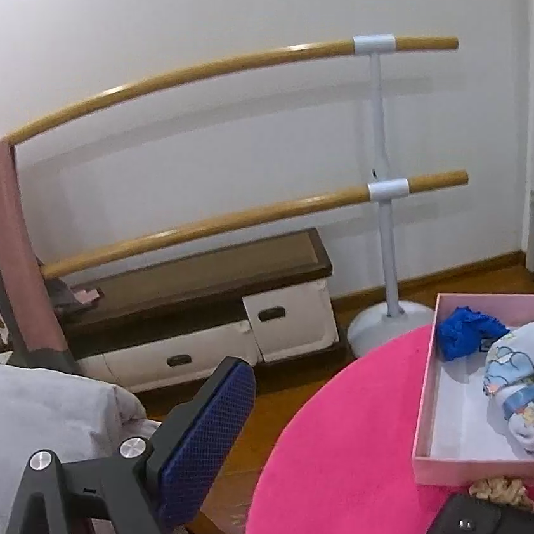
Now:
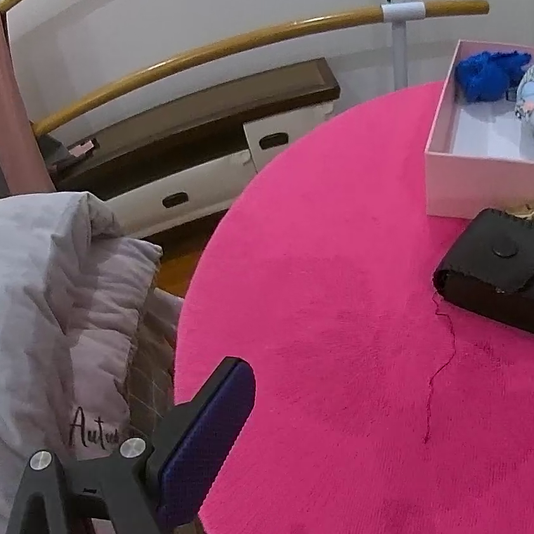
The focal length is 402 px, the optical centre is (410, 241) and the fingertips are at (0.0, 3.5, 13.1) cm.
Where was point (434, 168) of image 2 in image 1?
[418, 463]
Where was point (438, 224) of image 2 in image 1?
[425, 491]
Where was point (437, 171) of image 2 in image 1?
[421, 465]
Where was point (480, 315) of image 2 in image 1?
out of view
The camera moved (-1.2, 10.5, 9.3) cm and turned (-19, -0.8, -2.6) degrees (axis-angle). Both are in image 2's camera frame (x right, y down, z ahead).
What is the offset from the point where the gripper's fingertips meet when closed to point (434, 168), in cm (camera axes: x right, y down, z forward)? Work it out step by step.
Match in image 1: (418, 463)
Lens distortion: too large to triangulate
Depth by eye ≈ 25.8 cm
Right of the camera = (x − centre x) × depth ÷ focal length = (434 − 410) × 25.8 ÷ 402 = 1.5 cm
Down from the camera = (y − centre y) × depth ÷ focal length = (168 − 241) × 25.8 ÷ 402 = -4.7 cm
Offset = (right, down, depth) − fingertips = (1.5, -4.7, 25.8) − (0.0, 3.5, 13.1) = (1.5, -8.2, 12.7) cm
Is that point where the fingertips would close? no
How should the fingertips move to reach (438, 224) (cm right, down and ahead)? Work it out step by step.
Match in image 1: (425, 491)
Lens distortion: too large to triangulate
Depth by eye ≈ 27.8 cm
Right of the camera = (x − centre x) × depth ÷ focal length = (438 − 410) × 27.8 ÷ 402 = 1.9 cm
Down from the camera = (y − centre y) × depth ÷ focal length = (224 − 241) × 27.8 ÷ 402 = -1.2 cm
Offset = (right, down, depth) − fingertips = (1.9, -1.2, 27.8) − (0.0, 3.5, 13.1) = (1.9, -4.7, 14.7) cm
Is that point where the fingertips would close? no
